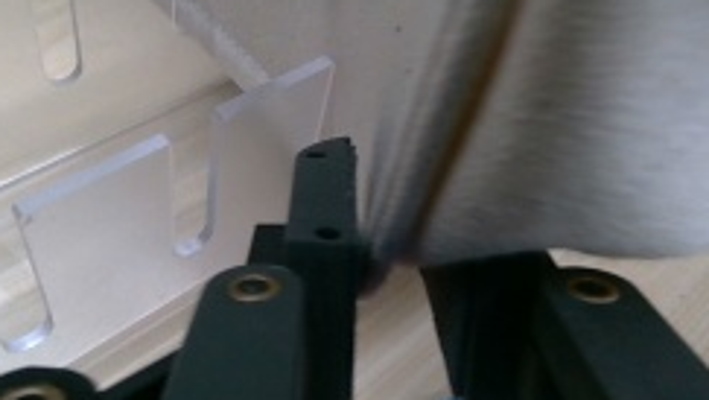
The z-distance from the camera to the white cap at (631, 65) is 65 mm.
The distance from the white cap at (631, 65) to the point at (246, 308) is 49 mm.
Taking depth into account, the point at (290, 153) and the point at (614, 51) are 87 mm apart.
Looking through the camera, the point at (614, 51) is about 65 mm away.
distance from the point at (194, 255) to the point at (68, 386) is roughly 93 mm
The point at (68, 386) appears at a camera distance of 62 mm.
